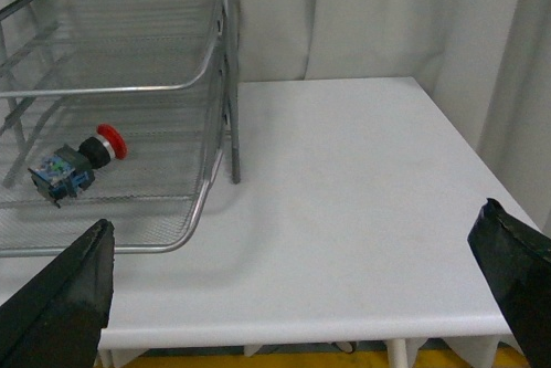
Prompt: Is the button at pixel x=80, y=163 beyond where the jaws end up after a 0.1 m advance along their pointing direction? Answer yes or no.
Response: yes

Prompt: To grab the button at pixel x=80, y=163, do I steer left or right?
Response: left

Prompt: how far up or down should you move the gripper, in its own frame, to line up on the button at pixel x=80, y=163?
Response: down: 0.145 m

